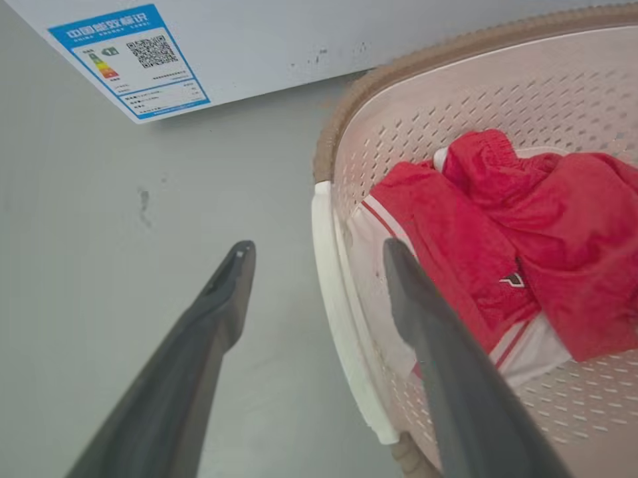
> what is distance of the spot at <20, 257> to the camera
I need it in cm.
37 cm
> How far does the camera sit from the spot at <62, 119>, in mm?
403 mm
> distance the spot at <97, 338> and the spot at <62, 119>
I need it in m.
0.28 m
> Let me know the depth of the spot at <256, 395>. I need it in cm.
31 cm
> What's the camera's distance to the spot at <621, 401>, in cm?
21 cm
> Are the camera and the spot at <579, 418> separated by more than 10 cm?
yes
